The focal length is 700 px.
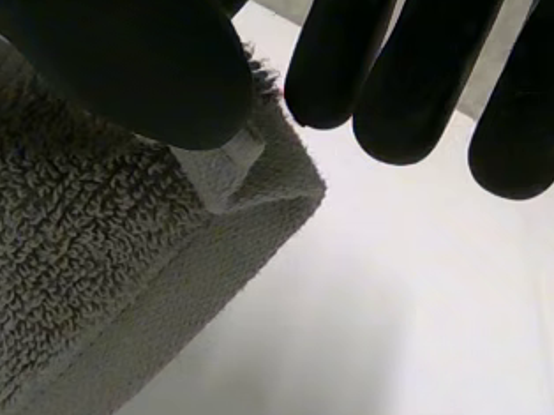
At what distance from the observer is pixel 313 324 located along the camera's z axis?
272 millimetres

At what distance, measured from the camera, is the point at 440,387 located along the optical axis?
274 millimetres

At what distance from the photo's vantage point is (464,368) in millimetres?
293

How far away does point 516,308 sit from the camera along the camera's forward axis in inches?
14.04

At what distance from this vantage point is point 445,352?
296 mm

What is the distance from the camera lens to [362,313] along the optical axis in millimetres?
291

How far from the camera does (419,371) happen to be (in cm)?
27.6

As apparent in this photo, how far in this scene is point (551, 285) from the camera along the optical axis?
0.400 m

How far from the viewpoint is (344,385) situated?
0.251 meters
